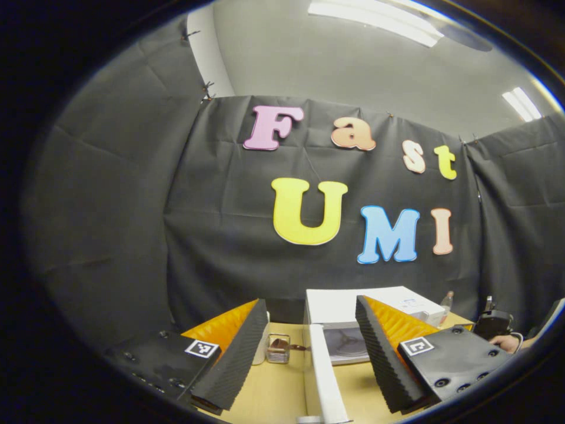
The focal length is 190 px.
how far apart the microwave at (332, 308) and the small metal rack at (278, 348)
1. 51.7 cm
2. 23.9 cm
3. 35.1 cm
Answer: 2
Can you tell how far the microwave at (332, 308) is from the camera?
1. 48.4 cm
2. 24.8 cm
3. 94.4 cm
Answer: 1
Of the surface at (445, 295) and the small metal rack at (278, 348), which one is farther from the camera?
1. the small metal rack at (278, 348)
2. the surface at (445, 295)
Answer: 2
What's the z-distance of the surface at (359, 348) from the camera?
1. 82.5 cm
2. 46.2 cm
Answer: 2
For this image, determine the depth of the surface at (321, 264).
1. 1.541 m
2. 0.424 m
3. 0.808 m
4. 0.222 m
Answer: 3
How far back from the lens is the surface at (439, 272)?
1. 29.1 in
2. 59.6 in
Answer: 1
